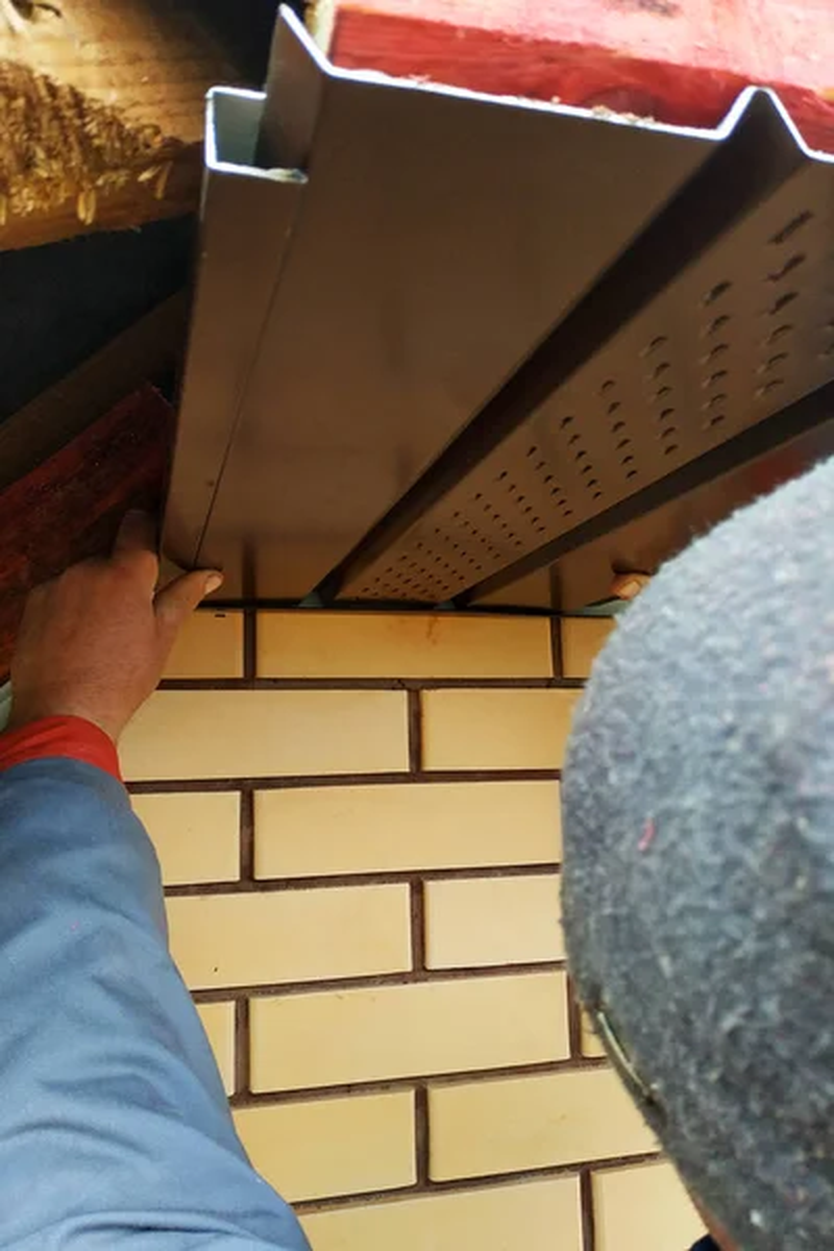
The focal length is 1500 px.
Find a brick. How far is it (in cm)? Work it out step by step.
Pixel: (407, 1031)
Edges: (253, 1047), (566, 1014)
Apparent size = √((566 − 253)² + (1047 − 1014)²) = 315 px
Physical size ≈ 24.5 cm
Distance from the camera = focal length × physical size ÷ apparent size = 1500 × 24.5 ÷ 315 = 116.7 cm
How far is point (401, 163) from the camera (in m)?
0.580
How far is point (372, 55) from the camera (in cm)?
56.2
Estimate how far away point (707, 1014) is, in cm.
55.1
